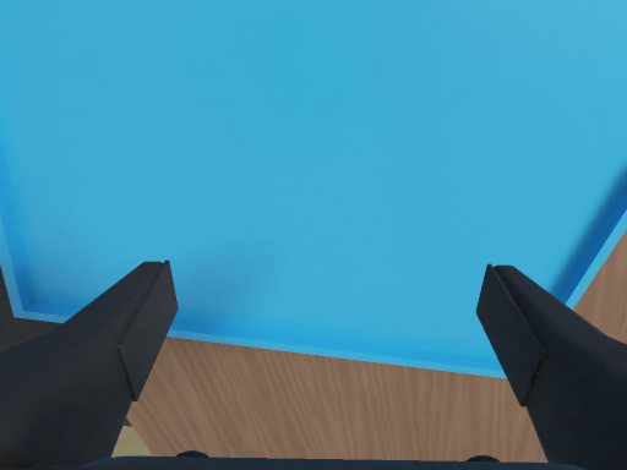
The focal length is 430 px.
Question: Align with the spot at pixel (x=16, y=131): left or right?
Answer: left

Question: What's the along-axis gap between the gripper tips and the tray at (x=312, y=163)? No need to be exact.
Answer: ~88 mm

Question: In the hand cam, gripper up or down to aim squarely at the spot at pixel (x=110, y=45)?
Answer: up

Question: How far must I push the gripper forward so the fingertips line up with the spot at pixel (x=598, y=211)? No need to be exact.
Answer: ~91 mm

Question: Relative to the gripper, how far over to the left or right is the tray at (x=312, y=163)? No need to be exact.
Answer: 5 mm to the left

Question: How far across, left or right, is the spot at pixel (x=110, y=45) from the jaws? No need to be exact.
Answer: 81 mm to the left

